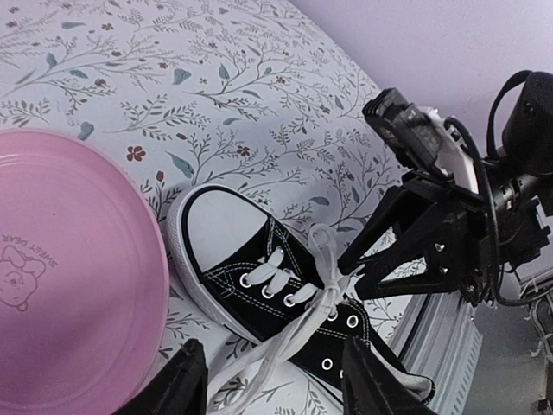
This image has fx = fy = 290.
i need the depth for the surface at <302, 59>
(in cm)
45.9cm.
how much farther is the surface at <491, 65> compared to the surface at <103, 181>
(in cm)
26.0cm.
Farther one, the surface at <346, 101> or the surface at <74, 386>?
The surface at <346, 101>.
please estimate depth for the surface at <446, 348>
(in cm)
29.4cm.
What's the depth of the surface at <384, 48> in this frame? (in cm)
57.1cm.
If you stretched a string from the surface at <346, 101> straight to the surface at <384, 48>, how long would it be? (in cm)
25.0cm.
